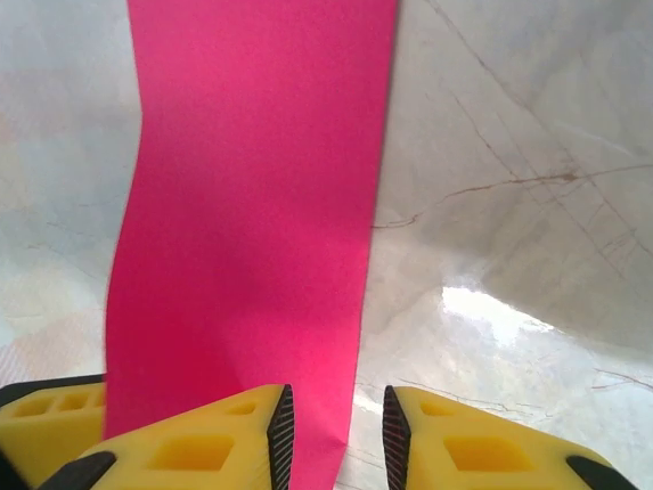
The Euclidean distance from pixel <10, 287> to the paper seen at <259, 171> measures 275 millimeters.
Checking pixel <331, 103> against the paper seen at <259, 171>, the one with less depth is pixel <331, 103>.
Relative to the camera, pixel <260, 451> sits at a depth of 66 millimeters.
